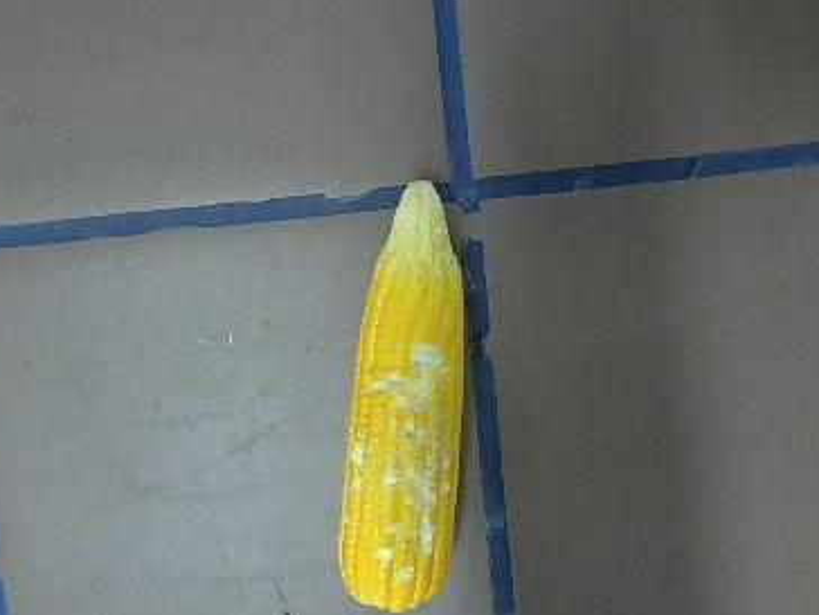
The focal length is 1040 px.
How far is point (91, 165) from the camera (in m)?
0.47
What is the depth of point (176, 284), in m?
0.48
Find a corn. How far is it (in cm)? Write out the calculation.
Pixel: (403, 442)
Opposite edges: (391, 609), (424, 182)
Span in the image = sqrt((424 - 391)^2 + (609 - 182)^2) = 428 px
True span ≈ 18.6 cm
Depth = focal length * true span / span in the image = 1040 * 18.6 / 428 = 45.2 cm
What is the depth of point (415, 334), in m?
0.44
